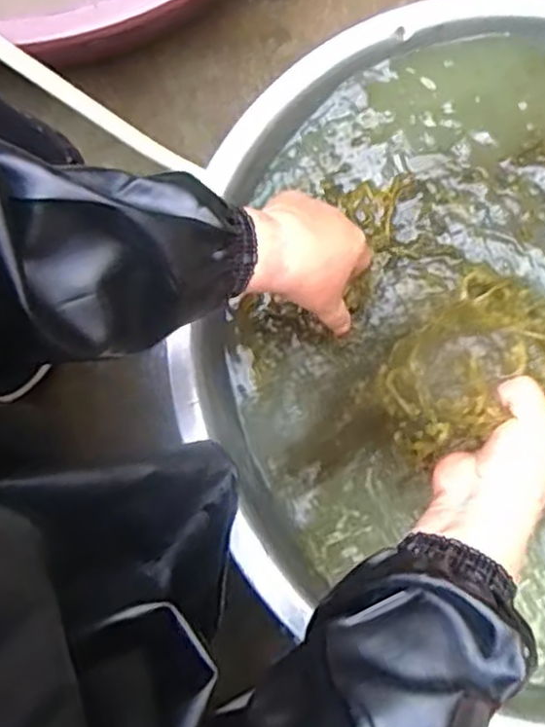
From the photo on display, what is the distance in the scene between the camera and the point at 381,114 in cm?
66.5

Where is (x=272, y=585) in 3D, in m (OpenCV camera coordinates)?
(0.007, 0.162, 0.587)

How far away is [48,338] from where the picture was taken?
13.89 inches

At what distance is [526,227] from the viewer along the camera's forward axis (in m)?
0.644

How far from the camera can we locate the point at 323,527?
0.634 metres

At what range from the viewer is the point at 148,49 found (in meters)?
0.845

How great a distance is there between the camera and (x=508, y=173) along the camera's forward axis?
648 millimetres

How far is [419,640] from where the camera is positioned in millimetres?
362

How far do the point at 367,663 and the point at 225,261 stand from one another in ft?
0.727

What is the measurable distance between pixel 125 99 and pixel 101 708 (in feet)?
2.253

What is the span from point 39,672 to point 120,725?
11.3 centimetres

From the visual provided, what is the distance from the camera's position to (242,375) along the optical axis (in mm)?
671

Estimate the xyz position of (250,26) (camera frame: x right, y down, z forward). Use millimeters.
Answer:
(-27, -440, 857)

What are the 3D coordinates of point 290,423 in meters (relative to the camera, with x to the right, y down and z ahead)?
(0.021, 0.047, 0.659)

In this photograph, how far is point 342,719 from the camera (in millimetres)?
338

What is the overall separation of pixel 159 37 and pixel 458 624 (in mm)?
754

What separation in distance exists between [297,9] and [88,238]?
65.0cm

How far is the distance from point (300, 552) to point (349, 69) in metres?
0.454
